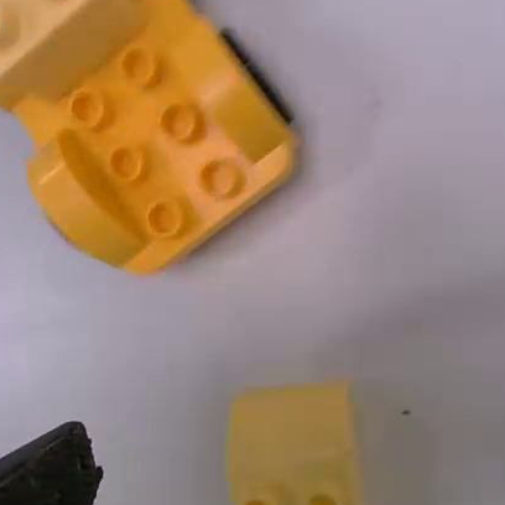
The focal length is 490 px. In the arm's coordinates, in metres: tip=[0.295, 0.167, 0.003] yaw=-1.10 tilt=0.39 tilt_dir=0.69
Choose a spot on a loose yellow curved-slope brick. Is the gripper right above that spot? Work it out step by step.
Loose yellow curved-slope brick: at (291, 456)
Spot straight below the gripper: (339, 401)
Error right in the image ~ -0.011 m
Error up in the image ~ -0.011 m
Image right, in the arm's axes = (cos(yaw), sin(yaw)) = (cos(-1.10), sin(-1.10)) = (0.454, -0.891)
Image up, in the arm's axes = (-sin(yaw), cos(yaw)) = (0.891, 0.454)
Move = error right * image right + error up * image up = -0.011 * (0.454, -0.891) + (-0.011) * (0.891, 0.454) = (-0.015, 0.005) m
New position = tip + move = (0.295, 0.167) + (-0.015, 0.005) = (0.280, 0.172) m
Length of the move = sqrt((-0.015)**2 + 0.005**2) = 0.016 m
Lined up (within 0.02 m)? 0.016 < 0.02, so yes
